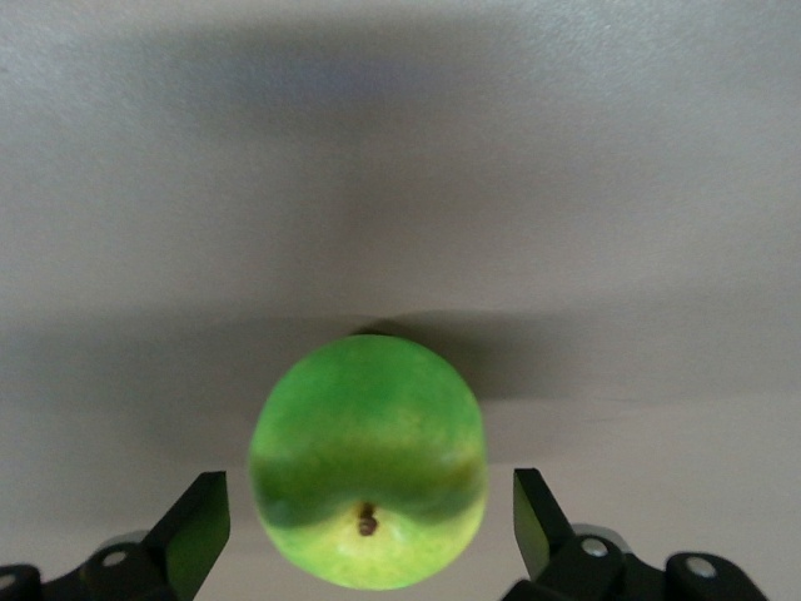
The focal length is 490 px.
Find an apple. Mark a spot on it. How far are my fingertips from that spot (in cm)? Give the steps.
Where the fingertips would meet: at (371, 478), depth ≈ 16.4 cm
Apple: at (368, 463), depth ≈ 14.4 cm
Forward = object depth - fingertip depth = 14.4 - 16.4 = -2.0 cm
Right of the fingertips ≈ 0.0 cm
Down from the fingertips ≈ -1.2 cm
Straight-line distance = sqrt(forward^2 + right^2 + down^2) = sqrt((-2.0)^2 + 0.0^2 + (-1.2)^2) = 2.3 cm
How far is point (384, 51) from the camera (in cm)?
14.6
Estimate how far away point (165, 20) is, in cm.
14.7
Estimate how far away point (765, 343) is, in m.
0.182
